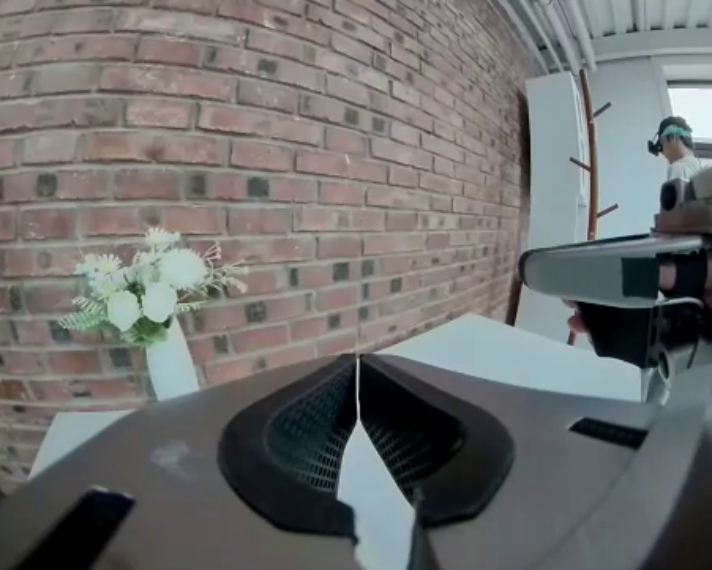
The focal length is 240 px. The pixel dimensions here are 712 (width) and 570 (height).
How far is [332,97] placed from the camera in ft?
1.296

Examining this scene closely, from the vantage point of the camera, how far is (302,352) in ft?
1.723

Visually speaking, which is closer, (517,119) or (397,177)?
(397,177)

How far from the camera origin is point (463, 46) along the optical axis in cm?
57.6

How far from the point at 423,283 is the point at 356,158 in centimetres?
42.1

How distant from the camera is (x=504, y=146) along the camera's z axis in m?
0.872

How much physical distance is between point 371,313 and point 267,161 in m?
0.430

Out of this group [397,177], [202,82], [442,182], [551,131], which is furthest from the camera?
[551,131]

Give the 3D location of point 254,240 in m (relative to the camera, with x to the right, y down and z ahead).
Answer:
(-0.182, -0.075, 0.402)

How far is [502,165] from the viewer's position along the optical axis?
0.889 m

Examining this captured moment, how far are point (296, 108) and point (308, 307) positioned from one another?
0.404 meters

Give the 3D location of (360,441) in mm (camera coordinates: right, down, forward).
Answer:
(9, 261, 375)

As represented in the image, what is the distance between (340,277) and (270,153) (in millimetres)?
294

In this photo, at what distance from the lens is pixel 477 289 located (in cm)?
96.0

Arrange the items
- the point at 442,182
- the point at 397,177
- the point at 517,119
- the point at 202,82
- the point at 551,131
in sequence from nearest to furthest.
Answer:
the point at 202,82
the point at 397,177
the point at 442,182
the point at 551,131
the point at 517,119

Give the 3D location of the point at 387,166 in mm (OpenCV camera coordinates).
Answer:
(79, -284, 526)

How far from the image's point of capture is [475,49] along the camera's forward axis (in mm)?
624

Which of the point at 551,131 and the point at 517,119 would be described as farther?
the point at 517,119

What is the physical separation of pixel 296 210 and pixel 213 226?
6.03 inches

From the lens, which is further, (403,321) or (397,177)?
(403,321)

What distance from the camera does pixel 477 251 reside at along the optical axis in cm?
88.7

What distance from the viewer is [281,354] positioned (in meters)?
0.495

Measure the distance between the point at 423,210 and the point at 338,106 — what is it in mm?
366
